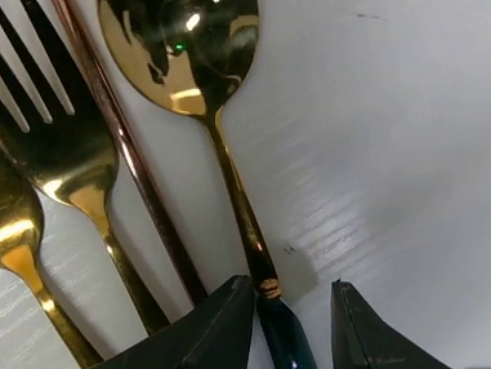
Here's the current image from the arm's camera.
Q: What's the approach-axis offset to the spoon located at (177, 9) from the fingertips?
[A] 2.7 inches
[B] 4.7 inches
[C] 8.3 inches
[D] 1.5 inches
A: [D] 1.5 inches
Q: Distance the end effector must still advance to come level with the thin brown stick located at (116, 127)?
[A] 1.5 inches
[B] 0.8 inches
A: [B] 0.8 inches
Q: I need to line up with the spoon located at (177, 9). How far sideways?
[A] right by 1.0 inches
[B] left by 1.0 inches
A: [B] left by 1.0 inches
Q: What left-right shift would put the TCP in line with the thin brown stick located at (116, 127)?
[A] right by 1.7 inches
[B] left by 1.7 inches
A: [B] left by 1.7 inches
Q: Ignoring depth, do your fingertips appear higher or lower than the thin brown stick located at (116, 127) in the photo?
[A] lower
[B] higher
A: [A] lower
